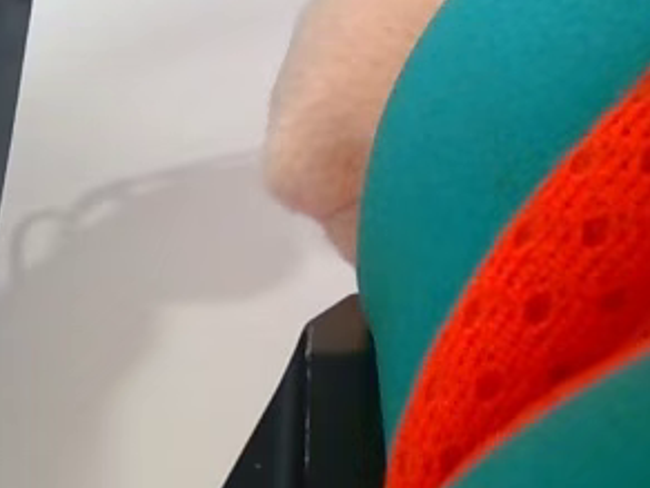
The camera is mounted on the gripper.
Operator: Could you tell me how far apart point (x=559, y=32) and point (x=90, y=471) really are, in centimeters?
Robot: 27.5
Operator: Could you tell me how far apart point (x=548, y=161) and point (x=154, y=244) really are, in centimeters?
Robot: 33.5
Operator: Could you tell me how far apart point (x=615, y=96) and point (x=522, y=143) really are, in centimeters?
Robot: 0.7
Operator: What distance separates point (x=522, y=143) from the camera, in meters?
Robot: 0.059
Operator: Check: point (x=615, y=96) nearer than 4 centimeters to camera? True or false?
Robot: False.
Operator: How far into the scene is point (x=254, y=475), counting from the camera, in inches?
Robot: 2.8
